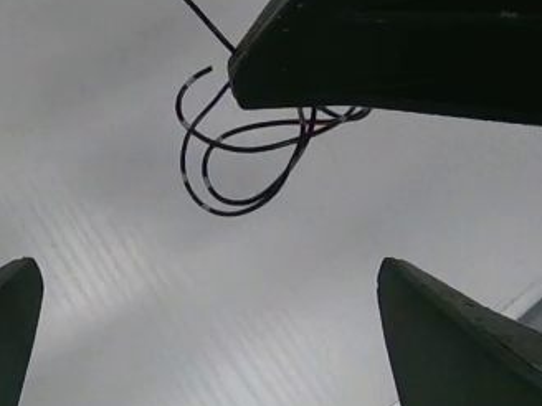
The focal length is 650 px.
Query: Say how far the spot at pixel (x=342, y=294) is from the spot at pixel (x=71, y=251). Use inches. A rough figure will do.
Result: My estimate is 5 in.
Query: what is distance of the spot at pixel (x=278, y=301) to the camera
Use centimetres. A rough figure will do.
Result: I'd say 31 cm.
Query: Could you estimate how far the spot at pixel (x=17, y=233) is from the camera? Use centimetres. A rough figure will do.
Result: Its depth is about 27 cm.
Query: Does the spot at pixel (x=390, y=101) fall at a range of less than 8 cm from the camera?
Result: No.
